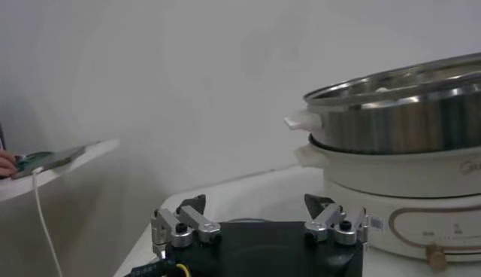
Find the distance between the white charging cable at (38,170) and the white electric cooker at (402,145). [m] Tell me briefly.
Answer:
0.494 m or so.
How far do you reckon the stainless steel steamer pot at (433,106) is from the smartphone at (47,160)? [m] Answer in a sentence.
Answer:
The distance is about 0.571 m.
